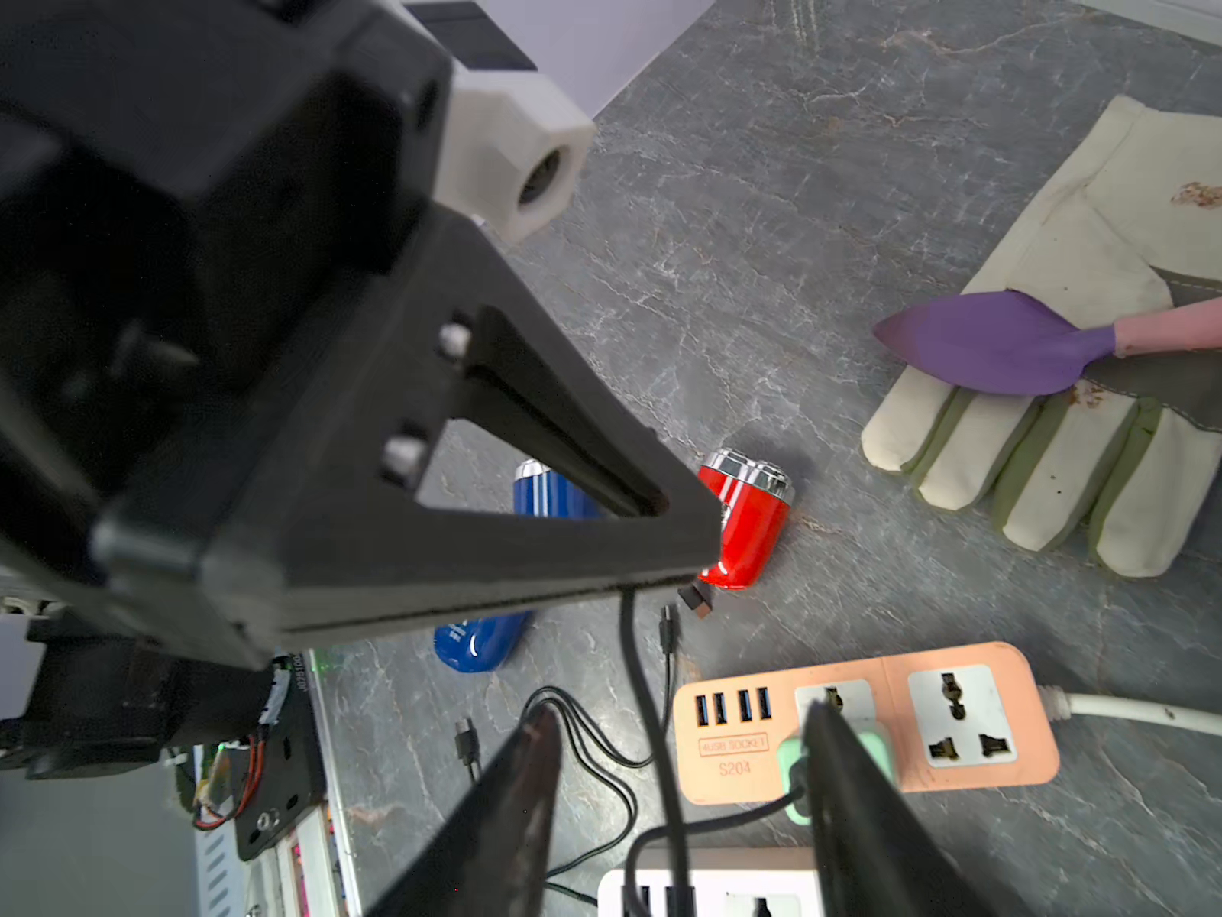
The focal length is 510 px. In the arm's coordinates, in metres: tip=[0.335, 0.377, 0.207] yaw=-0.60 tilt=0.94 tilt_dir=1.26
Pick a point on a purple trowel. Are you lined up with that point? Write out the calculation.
Purple trowel: pixel (987, 341)
Where the gripper would land if lowered vertically: (806, 715)
Offset right in the picture ~ 0.110 m
Offset up in the picture ~ 0.172 m
Picture right, in the arm's axes = (cos(yaw), sin(yaw)) = (cos(-0.60), sin(-0.60)) = (0.825, -0.565)
Picture up, in the arm's axes = (-sin(yaw), cos(yaw)) = (0.565, 0.825)
Move = offset right * picture right + offset up * picture up = 0.110 * (0.825, -0.565) + 0.172 * (0.565, 0.825) = (0.188, 0.080) m
Target = tip + move = (0.335, 0.377) + (0.188, 0.080) = (0.523, 0.457) m
Length of the move = sqrt(0.188**2 + 0.080**2) = 0.204 m
Lined up (within 0.02 m)? 0.204 >= 0.02, so no
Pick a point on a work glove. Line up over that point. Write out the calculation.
Work glove: pixel (1208, 143)
Where the gripper would land if lowered vertically: (806, 715)
Offset right in the picture ~ 0.239 m
Offset up in the picture ~ 0.267 m
Picture right, in the arm's axes = (cos(yaw), sin(yaw)) = (cos(-0.60), sin(-0.60)) = (0.825, -0.565)
Picture up, in the arm's axes = (-sin(yaw), cos(yaw)) = (0.565, 0.825)
Move = offset right * picture right + offset up * picture up = 0.239 * (0.825, -0.565) + 0.267 * (0.565, 0.825) = (0.348, 0.085) m
Target = tip + move = (0.335, 0.377) + (0.348, 0.085) = (0.683, 0.462) m
Length of the move = sqrt(0.348**2 + 0.085**2) = 0.358 m
Lined up before the move (within 0.02 m)? 0.358 >= 0.02, so no
